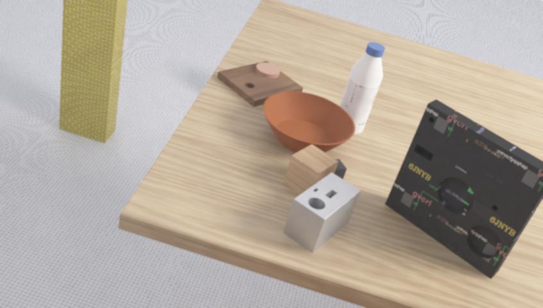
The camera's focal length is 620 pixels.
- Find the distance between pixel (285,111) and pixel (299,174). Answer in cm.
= 19
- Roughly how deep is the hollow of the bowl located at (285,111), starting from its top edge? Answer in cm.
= 4
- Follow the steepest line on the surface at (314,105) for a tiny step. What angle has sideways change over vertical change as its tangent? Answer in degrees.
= 34
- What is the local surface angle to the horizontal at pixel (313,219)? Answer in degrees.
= 90
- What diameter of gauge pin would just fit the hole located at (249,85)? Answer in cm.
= 2
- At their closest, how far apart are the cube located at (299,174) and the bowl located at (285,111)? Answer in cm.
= 1
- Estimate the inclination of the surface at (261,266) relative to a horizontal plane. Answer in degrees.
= 90
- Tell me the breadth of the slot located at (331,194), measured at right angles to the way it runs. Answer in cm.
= 1
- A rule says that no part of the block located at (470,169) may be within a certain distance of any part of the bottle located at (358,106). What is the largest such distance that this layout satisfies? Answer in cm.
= 17
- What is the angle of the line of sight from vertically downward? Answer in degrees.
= 56
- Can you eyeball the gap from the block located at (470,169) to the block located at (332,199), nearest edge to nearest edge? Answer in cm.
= 9
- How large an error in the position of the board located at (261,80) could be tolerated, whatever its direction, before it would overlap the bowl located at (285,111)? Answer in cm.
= 4
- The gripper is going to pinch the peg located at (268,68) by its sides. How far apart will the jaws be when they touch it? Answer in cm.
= 5
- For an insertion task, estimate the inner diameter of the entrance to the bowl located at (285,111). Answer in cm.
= 15
